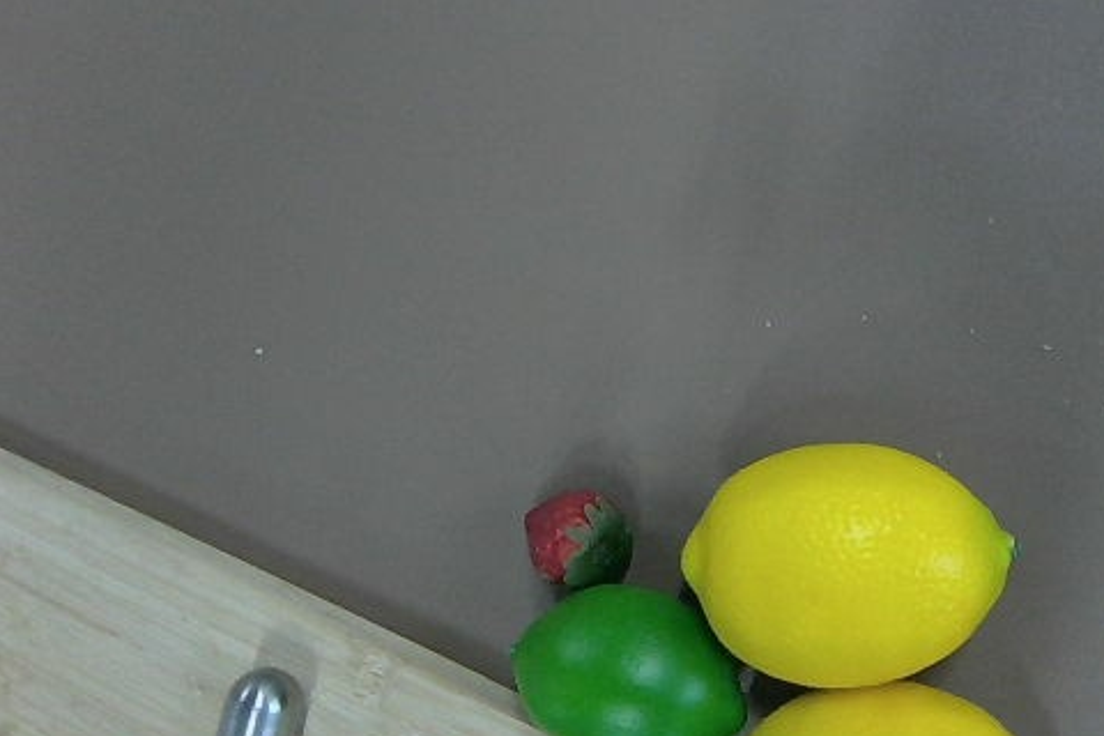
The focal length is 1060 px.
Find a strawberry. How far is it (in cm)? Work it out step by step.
Location: (578, 537)
Edges: (530, 547), (628, 529)
Apparent size = sqrt((628 - 530)^2 + (547 - 529)^2) = 100 px
Real size: about 3.1 cm
Distance = focal length * real size / apparent size = 1060 * 3.1 / 100 = 32.9 cm
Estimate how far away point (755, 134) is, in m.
0.35
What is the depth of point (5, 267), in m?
0.43
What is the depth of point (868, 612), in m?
0.28
